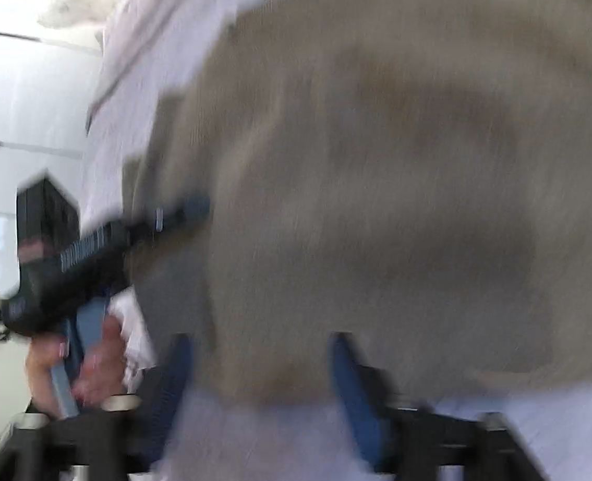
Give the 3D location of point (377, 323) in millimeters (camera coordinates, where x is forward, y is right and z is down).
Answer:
(190, 51, 50)

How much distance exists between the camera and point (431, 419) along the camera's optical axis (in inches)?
2.94

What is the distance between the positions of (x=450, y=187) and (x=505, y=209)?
1.39 inches

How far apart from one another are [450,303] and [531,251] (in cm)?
5.6

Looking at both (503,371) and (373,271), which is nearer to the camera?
(503,371)

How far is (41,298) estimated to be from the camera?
0.18 meters

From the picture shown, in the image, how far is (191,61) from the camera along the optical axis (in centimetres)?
41.7

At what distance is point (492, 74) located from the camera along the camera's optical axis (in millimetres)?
154

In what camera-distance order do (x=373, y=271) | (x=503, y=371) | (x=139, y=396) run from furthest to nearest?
1. (x=373, y=271)
2. (x=503, y=371)
3. (x=139, y=396)

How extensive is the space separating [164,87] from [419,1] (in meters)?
0.43

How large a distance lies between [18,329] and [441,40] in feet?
1.25

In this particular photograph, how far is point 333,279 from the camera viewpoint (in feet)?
0.69

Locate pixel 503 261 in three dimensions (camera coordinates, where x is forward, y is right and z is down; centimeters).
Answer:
(14.9, 11.4, 0.9)

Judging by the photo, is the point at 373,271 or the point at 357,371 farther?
the point at 373,271

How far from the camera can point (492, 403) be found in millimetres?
140

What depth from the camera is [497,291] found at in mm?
149

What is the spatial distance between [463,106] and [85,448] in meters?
0.23

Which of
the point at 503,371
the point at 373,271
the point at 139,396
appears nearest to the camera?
the point at 139,396

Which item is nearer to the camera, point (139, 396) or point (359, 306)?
point (139, 396)

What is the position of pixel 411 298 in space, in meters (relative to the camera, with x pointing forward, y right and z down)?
(0.180, 0.069, 0.033)

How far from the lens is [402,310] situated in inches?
7.17

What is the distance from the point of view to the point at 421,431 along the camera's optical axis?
0.229 ft

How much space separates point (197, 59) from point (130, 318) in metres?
0.39
